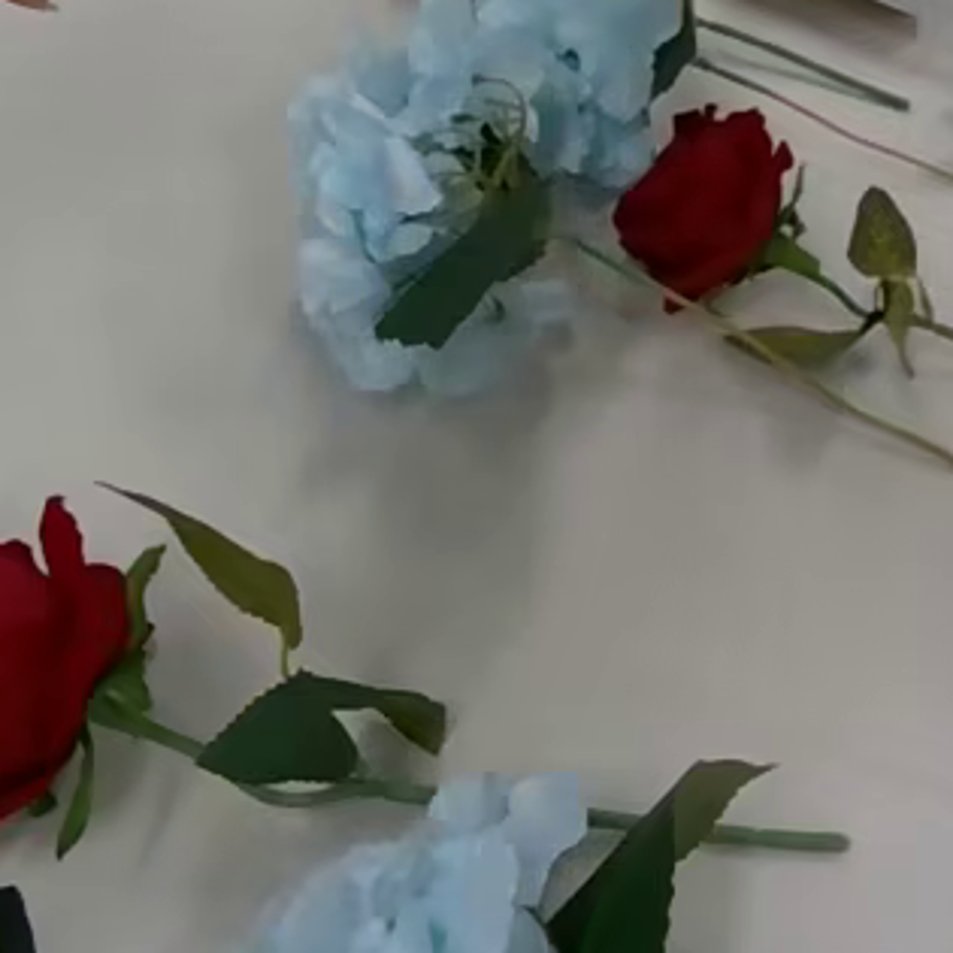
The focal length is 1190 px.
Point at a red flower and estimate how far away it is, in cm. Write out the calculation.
Location: (712, 204)
Edges: (656, 276), (764, 120)
Size in the image = sqrt((764 - 656)^2 + (276 - 120)^2) = 190 px
Actual size: about 8.3 cm
Depth = focal length * actual size / size in the image = 1190 * 8.3 / 190 = 52.0 cm
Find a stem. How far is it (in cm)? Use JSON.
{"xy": [857, 137], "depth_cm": 65.3}
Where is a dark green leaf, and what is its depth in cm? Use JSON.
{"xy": [615, 936], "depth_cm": 30.4}
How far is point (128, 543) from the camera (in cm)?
40.5
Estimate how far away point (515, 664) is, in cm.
41.3
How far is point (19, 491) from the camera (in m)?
0.407
